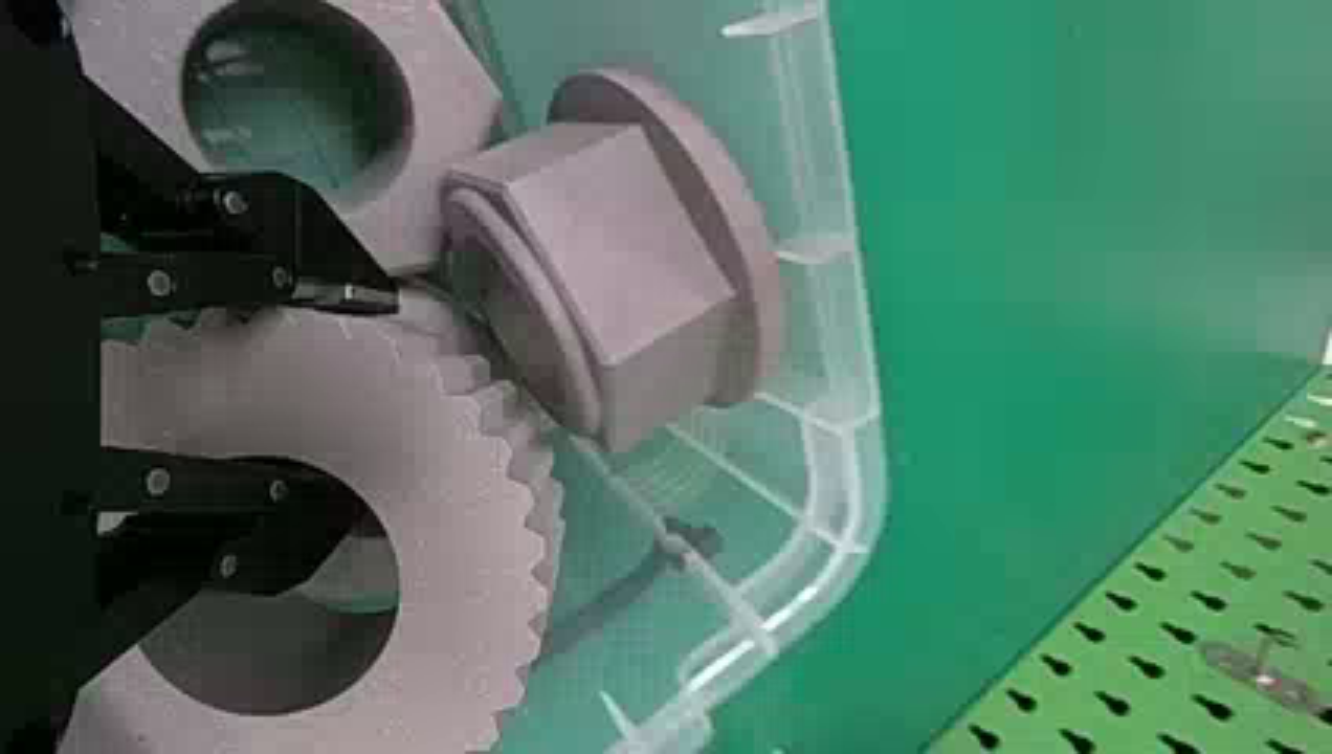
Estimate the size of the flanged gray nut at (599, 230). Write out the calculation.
Physical size ≈ 8.3 cm
Edge pixels: (530, 136), (727, 404)
Size in pixels = √((727 − 530)² + (404 − 136)²) = 333 px
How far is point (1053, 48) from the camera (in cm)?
39.1
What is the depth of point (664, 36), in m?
0.153
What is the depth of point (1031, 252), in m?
0.440
